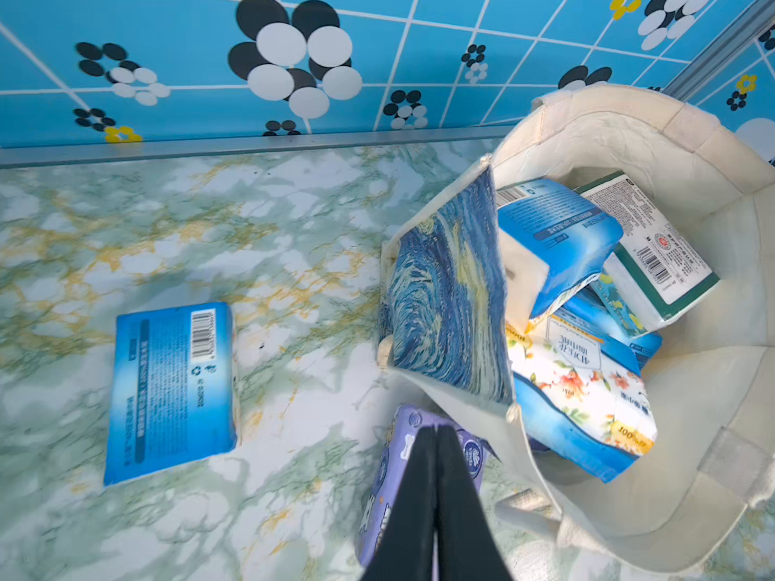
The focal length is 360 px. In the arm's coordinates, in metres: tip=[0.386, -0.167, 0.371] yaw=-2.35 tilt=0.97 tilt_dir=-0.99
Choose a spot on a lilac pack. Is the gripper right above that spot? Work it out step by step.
Lilac pack: pixel (387, 485)
Spot straight below the gripper: (336, 439)
Error right in the image ≈ -0.016 m (as if seen from straight overhead; perspective puts the point's pixel right of the landing spot)
Error up in the image ≈ -0.007 m
Image right, in the arm's axes = (cos(yaw), sin(yaw)) = (cos(-2.35), sin(-2.35)) = (-0.703, -0.711)
Image up, in the arm's axes = (-sin(yaw), cos(yaw)) = (0.711, -0.703)
Move = error right × image right + error up × image up = -0.016 × (-0.703, -0.711) + (-0.007) × (0.711, -0.703) = (0.006, 0.016) m
Goal = tip + move = (0.386, -0.167) + (0.006, 0.016) = (0.392, -0.151) m
Distance to move = √(0.006² + 0.016²) = 0.017 m
Lined up (within 0.02 m)? 0.017 < 0.02, so yes
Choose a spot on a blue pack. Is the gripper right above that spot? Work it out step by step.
Blue pack: pixel (172, 390)
Spot straight below the gripper: (336, 439)
Error right in the image ≈ -0.153 m
Error up in the image ≈ 0.036 m
Image right, in the arm's axes = (cos(yaw), sin(yaw)) = (cos(-2.35), sin(-2.35)) = (-0.703, -0.711)
Image up, in the arm's axes = (-sin(yaw), cos(yaw)) = (0.711, -0.703)
Move = error right × image right + error up × image up = -0.153 × (-0.703, -0.711) + 0.036 × (0.711, -0.703) = (0.133, 0.083) m
Goal = tip + move = (0.386, -0.167) + (0.133, 0.083) = (0.519, -0.084) m
Distance to move = √(0.133² + 0.083²) = 0.157 m
Lined up (within 0.02 m)? 0.157 ≥ 0.02, so no
